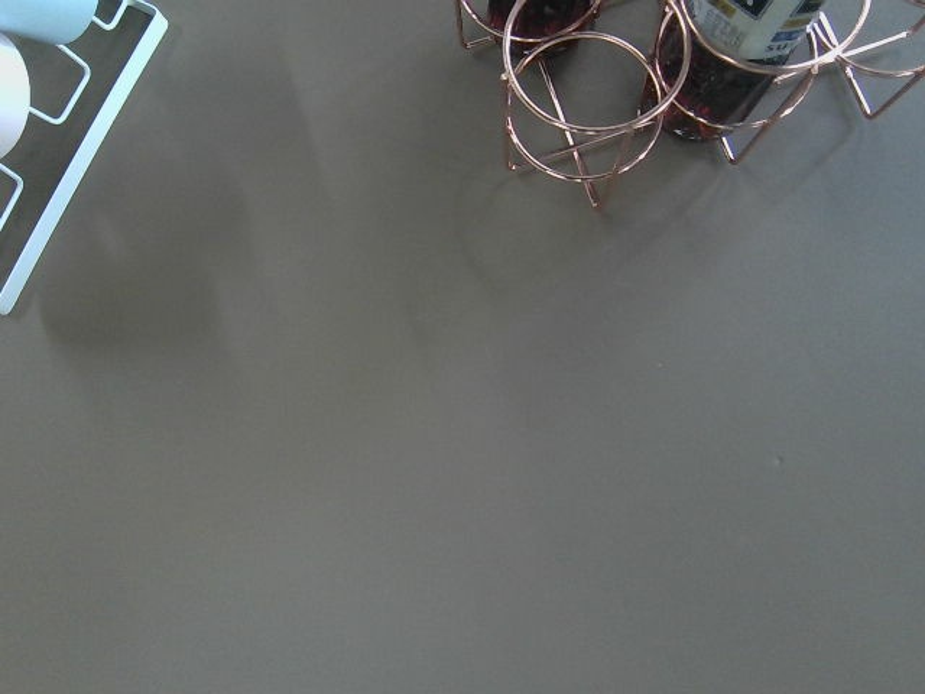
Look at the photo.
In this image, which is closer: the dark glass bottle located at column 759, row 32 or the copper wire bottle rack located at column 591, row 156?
dark glass bottle

